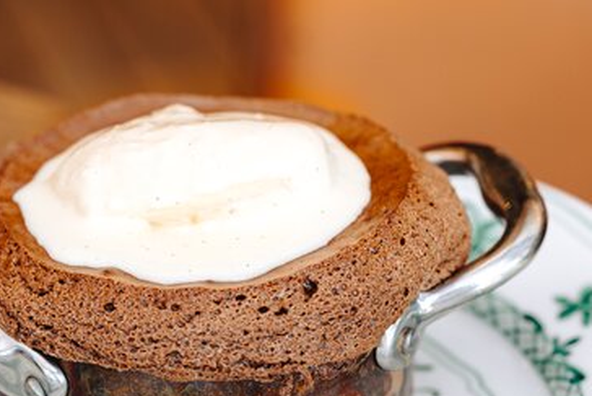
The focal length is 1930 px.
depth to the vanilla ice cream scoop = 430 mm
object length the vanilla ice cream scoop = 77 mm
